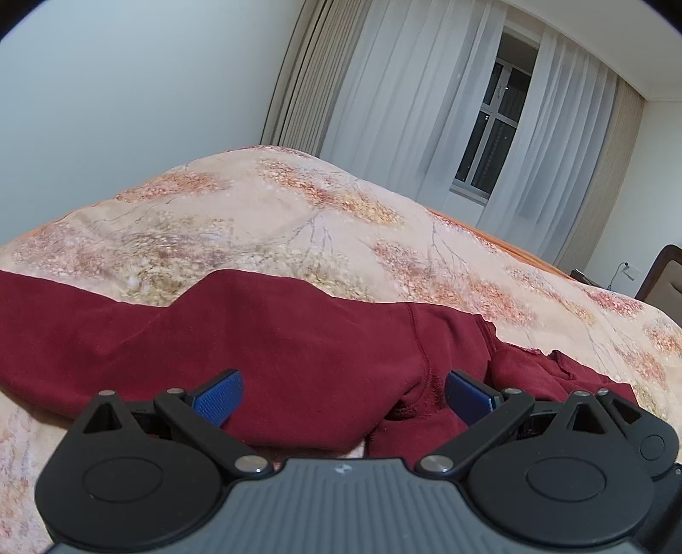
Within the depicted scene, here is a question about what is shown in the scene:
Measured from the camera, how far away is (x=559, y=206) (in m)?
2.29

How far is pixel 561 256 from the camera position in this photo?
2450 millimetres

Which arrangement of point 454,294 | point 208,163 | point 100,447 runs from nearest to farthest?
1. point 100,447
2. point 454,294
3. point 208,163

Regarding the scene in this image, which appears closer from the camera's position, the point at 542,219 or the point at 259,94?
the point at 259,94

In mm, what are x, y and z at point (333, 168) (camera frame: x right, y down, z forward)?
(-25, -303, 709)

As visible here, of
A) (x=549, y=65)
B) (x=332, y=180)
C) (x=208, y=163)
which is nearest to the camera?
(x=208, y=163)

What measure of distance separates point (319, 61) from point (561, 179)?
232.5 centimetres

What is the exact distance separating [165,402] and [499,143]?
356.1 cm

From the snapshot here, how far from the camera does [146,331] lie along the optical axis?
0.17 meters

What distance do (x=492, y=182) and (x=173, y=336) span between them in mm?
3389

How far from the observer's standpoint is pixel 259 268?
311 mm

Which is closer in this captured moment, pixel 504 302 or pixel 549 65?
pixel 504 302

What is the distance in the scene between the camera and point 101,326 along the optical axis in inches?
6.83

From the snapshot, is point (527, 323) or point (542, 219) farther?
point (542, 219)

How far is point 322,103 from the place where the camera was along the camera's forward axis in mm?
2280

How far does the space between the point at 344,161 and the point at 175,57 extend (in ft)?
5.53

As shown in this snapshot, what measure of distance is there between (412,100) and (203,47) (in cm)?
167.6

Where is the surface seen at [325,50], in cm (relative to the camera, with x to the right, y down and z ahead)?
(-15.5, -204.0, 204.2)

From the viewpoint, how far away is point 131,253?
26.5cm

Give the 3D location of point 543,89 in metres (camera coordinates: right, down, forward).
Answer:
(1.711, -1.769, 1.867)

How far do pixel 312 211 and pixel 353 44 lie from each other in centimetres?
248.7

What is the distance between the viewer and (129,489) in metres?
0.04

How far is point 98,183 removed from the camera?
1.01 meters
